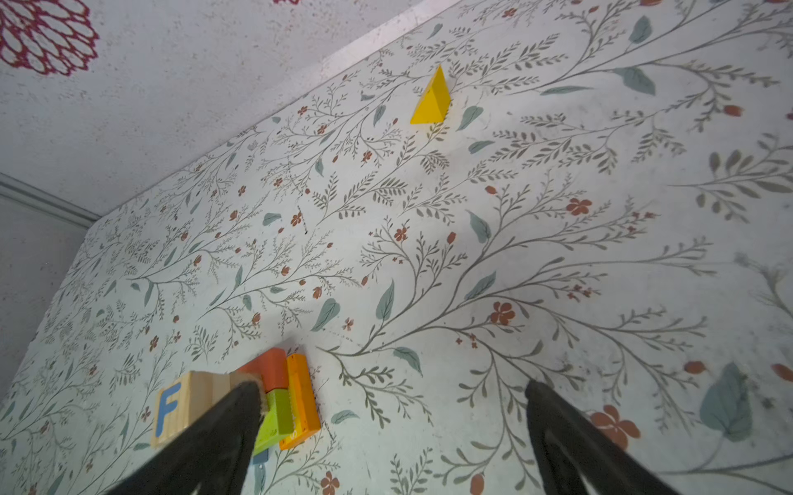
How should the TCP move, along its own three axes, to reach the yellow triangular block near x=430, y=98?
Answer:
right 0.040 m; up 0.082 m; forward 0.238 m
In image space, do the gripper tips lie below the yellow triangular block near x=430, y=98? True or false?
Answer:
true
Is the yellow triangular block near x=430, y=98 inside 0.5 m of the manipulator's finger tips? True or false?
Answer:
true
